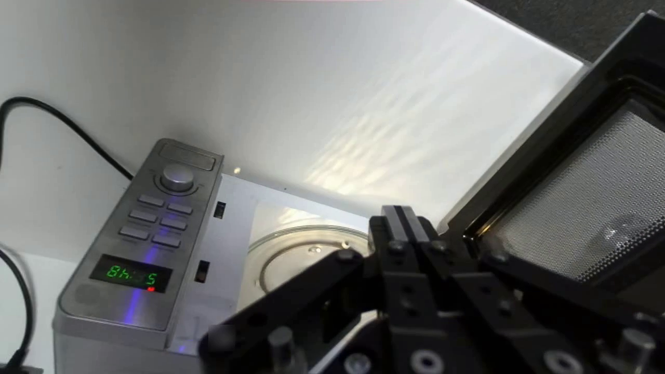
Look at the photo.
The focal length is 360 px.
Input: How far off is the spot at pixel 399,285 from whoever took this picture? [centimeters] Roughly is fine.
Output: Roughly 10 cm.
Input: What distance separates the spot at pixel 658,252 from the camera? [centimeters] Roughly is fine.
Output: Roughly 30 cm.
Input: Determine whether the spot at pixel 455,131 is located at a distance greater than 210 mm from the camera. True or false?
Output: True.
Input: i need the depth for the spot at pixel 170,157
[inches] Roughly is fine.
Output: Roughly 16 in.
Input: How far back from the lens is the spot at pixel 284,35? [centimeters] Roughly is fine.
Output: Roughly 37 cm.
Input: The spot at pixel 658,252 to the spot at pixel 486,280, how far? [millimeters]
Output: Roughly 306 mm.
